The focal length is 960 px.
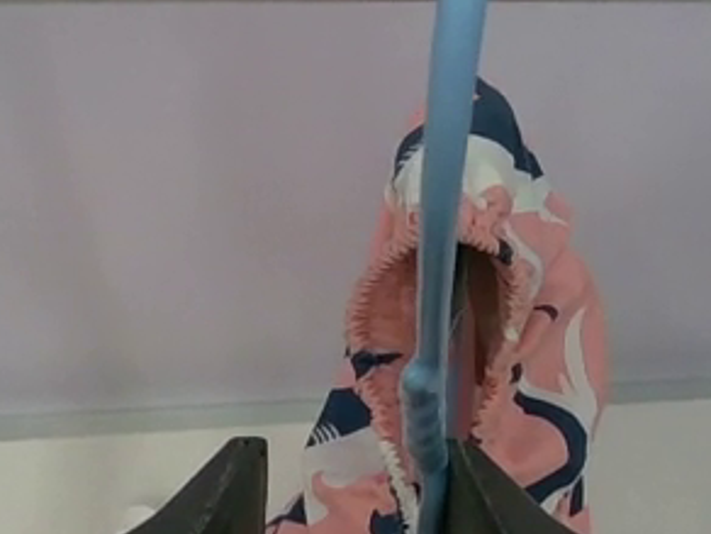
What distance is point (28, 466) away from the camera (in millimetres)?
632

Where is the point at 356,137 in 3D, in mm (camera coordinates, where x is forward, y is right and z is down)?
(489, 1, -64)

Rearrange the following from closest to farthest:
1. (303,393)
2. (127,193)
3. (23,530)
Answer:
1. (127,193)
2. (23,530)
3. (303,393)

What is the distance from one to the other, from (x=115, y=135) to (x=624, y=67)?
0.250m

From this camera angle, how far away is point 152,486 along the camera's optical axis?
2.025 feet

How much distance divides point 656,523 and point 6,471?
0.425 metres

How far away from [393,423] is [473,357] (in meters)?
0.027

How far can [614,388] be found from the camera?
65.3 centimetres

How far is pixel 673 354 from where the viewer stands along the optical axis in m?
0.640

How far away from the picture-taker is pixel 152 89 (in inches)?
18.18

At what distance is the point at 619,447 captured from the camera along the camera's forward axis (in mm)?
622

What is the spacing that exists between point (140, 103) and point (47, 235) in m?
0.111

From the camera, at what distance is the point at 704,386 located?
65.0 centimetres

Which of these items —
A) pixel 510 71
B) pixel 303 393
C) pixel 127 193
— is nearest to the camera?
pixel 510 71

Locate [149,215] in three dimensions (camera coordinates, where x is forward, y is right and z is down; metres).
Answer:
(0.524, -0.112, -0.027)

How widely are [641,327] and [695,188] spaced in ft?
0.400

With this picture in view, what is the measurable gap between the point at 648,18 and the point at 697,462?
0.307 m

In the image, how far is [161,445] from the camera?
63.9cm

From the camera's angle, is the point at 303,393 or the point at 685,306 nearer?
the point at 685,306

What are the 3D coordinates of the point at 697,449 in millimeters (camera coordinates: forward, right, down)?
(618, 225, 120)

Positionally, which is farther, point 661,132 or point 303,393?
point 303,393

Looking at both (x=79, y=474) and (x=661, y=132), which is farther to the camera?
(x=79, y=474)

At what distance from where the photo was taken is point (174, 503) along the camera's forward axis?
11.3 centimetres
